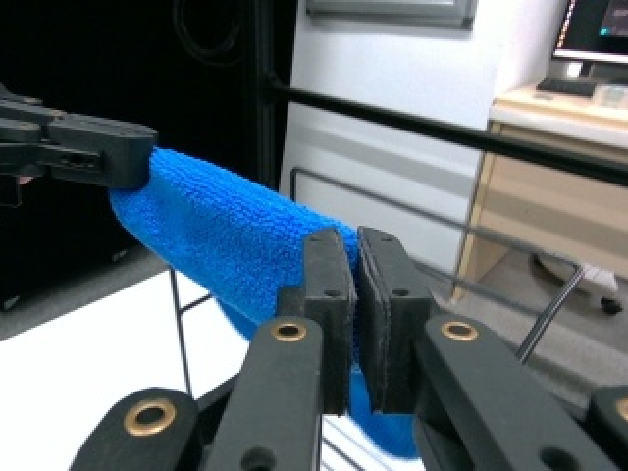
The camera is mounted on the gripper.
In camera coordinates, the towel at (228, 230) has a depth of 0.16 metres.
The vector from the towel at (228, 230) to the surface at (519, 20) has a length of 1.34 metres.
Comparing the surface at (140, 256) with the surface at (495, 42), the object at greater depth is the surface at (140, 256).
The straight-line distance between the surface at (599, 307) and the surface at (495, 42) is 1.06 metres.
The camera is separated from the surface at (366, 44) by 1.45 metres.
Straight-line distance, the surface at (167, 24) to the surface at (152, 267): 0.88 metres.
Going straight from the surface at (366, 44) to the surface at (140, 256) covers 1.19 metres.
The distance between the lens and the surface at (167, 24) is 1.31 metres.
